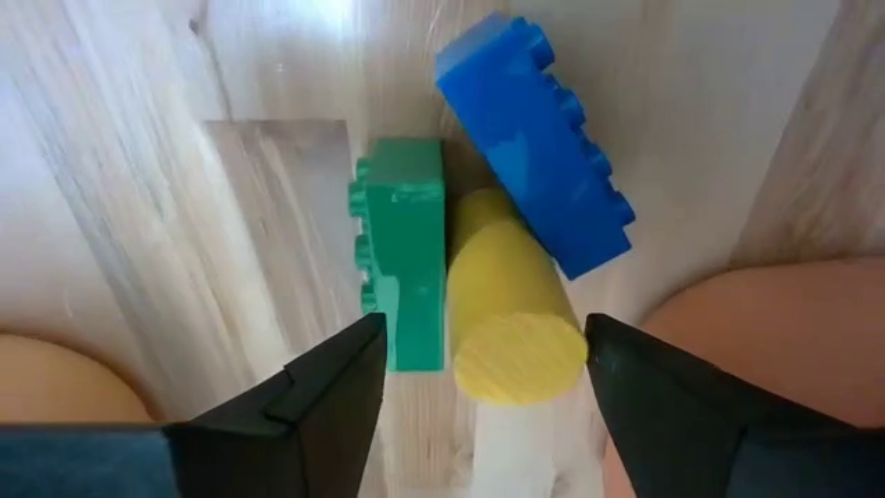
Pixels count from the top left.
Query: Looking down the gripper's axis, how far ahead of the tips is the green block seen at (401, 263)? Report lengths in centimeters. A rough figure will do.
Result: 1 centimeter
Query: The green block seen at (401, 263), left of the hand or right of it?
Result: Left
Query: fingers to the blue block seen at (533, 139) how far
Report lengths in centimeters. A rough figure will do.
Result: 5 centimeters
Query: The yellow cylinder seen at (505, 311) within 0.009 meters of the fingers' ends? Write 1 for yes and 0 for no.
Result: 0
